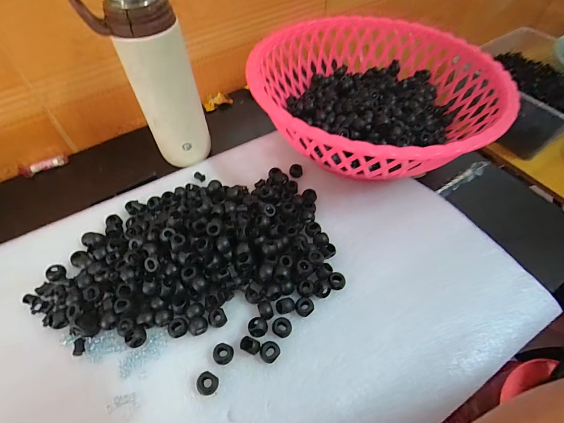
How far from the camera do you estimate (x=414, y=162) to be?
0.32 meters

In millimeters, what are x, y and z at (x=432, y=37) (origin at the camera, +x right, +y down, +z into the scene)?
(217, -251, 464)

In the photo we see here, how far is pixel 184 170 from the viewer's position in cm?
43.2

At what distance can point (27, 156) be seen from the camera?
0.44m

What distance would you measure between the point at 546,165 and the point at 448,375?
77.7cm

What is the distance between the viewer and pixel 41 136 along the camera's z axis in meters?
0.43

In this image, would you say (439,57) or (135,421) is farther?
(439,57)

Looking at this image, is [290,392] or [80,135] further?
[80,135]

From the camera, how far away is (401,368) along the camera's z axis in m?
0.28

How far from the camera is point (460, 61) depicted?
44.0cm

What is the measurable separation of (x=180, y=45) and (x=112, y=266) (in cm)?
24.0

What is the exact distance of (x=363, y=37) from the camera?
1.625 ft

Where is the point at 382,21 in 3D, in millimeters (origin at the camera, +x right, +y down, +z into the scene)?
(151, -284, 483)

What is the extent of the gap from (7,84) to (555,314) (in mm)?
639

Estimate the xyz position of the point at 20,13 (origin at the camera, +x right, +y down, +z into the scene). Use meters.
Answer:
(-0.273, -0.207, 0.337)

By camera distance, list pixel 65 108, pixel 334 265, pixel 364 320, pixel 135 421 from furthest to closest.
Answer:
pixel 65 108
pixel 334 265
pixel 364 320
pixel 135 421

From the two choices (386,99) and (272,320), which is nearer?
(272,320)

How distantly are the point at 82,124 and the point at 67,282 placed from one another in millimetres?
234

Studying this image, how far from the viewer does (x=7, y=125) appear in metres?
0.40

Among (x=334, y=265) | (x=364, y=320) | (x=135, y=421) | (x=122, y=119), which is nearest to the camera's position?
(x=135, y=421)

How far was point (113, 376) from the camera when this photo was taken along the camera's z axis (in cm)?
27.9

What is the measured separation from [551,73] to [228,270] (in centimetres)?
105.9

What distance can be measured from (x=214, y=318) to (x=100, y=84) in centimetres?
34.4
